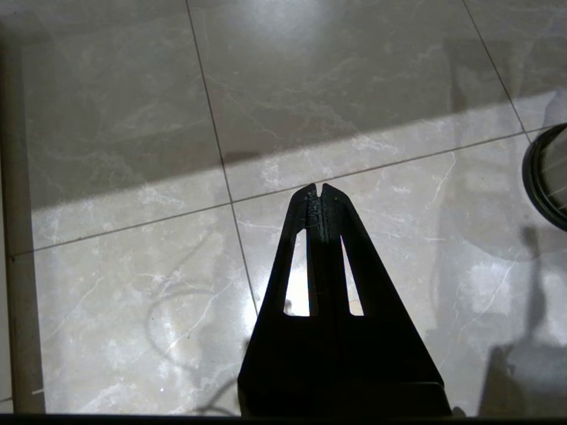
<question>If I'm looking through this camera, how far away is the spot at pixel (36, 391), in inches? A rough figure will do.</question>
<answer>approximately 25in</answer>
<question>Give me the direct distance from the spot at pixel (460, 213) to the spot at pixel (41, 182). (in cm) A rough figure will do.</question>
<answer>approximately 80cm</answer>
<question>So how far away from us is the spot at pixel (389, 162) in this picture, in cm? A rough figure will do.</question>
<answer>approximately 76cm</answer>
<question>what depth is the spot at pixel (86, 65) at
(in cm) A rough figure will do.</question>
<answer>approximately 83cm</answer>
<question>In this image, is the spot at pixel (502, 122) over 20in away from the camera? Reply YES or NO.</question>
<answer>YES</answer>
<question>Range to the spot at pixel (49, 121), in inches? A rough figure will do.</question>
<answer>approximately 31in</answer>
